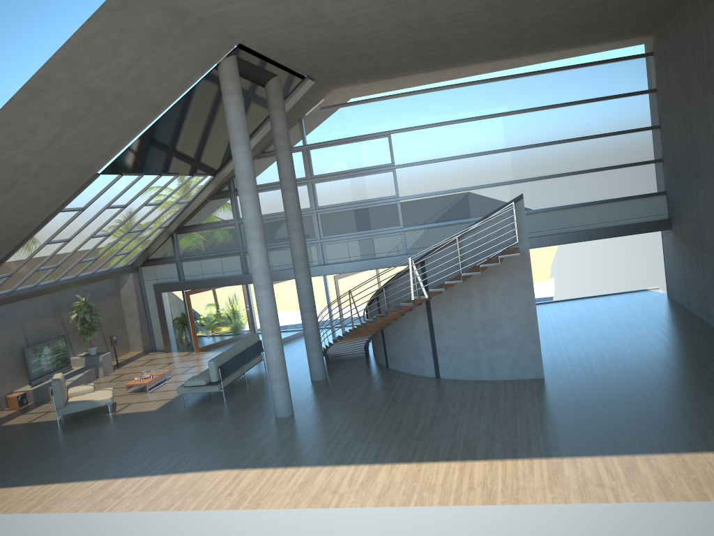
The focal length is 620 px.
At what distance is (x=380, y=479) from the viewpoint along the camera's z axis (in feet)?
28.9

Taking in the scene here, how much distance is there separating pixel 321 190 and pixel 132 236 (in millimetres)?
5459

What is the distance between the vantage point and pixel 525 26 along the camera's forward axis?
13239 mm

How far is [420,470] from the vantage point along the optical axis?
890 centimetres

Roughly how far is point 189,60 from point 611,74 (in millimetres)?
11541

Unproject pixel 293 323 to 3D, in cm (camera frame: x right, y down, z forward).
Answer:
(-201, 174, 1946)

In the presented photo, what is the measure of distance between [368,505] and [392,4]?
7.90 metres

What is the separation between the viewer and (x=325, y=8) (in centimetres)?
1008

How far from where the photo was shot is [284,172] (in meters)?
13.9

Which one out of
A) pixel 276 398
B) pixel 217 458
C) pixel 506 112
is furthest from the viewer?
pixel 506 112

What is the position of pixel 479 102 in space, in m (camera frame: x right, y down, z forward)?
(3.36, -4.52, 16.96)

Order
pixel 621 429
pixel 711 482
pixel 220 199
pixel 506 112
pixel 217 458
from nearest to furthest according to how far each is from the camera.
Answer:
pixel 711 482
pixel 621 429
pixel 217 458
pixel 506 112
pixel 220 199

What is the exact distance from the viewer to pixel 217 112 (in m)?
13.3

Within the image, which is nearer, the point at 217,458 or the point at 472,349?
the point at 217,458

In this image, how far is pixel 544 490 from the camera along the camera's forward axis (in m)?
7.83

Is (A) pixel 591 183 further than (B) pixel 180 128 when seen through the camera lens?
Yes

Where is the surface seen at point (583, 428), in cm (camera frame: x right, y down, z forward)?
(350, 247, 954)

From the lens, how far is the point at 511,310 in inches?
477

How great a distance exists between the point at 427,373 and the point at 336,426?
2927 mm

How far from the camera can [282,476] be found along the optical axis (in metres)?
9.40

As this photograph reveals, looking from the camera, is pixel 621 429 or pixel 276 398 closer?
pixel 621 429

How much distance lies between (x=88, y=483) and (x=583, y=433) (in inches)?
315

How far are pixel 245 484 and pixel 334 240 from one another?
31.4 ft
